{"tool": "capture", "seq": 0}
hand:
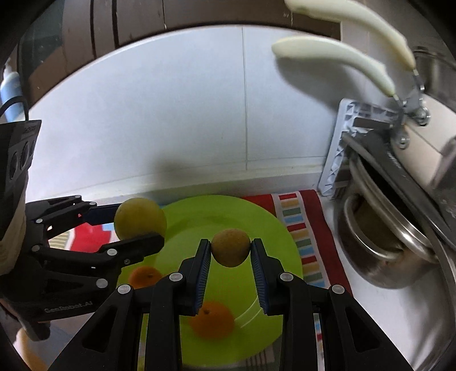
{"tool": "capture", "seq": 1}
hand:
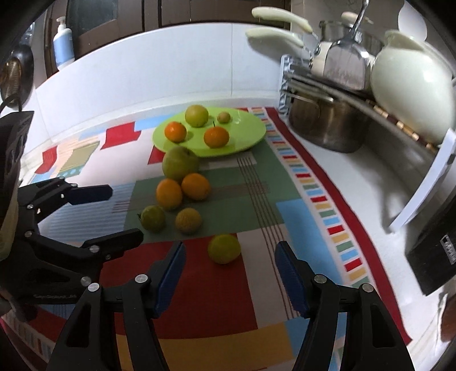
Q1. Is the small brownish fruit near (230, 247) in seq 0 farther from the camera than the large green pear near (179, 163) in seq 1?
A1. no

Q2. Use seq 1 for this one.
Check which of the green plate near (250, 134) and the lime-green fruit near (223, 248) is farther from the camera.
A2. the green plate

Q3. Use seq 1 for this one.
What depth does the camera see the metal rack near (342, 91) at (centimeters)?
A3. 20.3 centimeters

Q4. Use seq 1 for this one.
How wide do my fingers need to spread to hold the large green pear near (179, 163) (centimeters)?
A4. 4.7 centimeters

